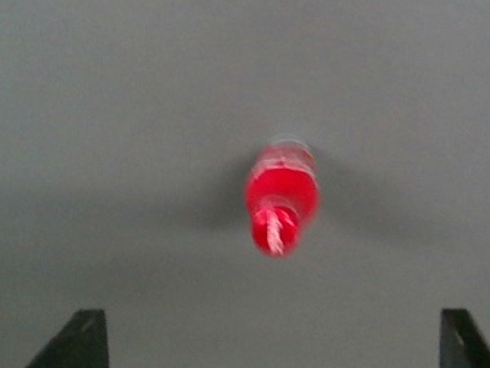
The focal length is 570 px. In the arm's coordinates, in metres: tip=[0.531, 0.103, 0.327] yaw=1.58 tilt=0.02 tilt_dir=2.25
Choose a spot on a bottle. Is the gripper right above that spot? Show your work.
Bottle: at (282, 189)
Going straight down, the gripper lands at: (288, 143)
Offset right in the picture ≈ -0.003 m
Offset up in the picture ≈ -0.019 m
Picture right, in the arm's axes = (cos(yaw), sin(yaw)) = (cos(1.58), sin(1.58)) = (-0.009, 1.000)
Picture up, in the arm's axes = (-sin(yaw), cos(yaw)) = (-1.000, -0.009)
Move = offset right × picture right + offset up × picture up = -0.003 × (-0.009, 1.000) + (-0.019) × (-1.000, -0.009) = (0.019, -0.003) m
New position = tip + move = (0.531, 0.103) + (0.019, -0.003) = (0.550, 0.100) m
Distance to move = √(0.019² + (-0.003)²) = 0.019 m
Lined up (within 0.02 m)? 0.019 < 0.02, so yes
